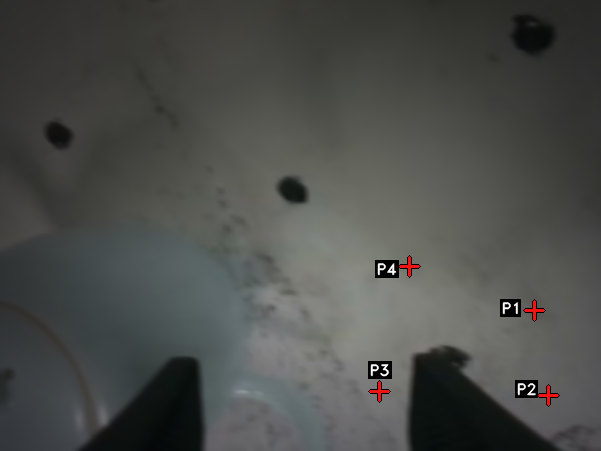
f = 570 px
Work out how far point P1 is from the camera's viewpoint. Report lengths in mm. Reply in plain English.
It's 156 millimetres away.
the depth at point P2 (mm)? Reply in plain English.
Looks like 158 millimetres.
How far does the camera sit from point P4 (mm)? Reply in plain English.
It's roughly 166 millimetres from the lens.
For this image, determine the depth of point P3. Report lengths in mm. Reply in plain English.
Depth: 177 millimetres.
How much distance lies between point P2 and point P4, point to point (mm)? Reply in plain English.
About 51 millimetres.
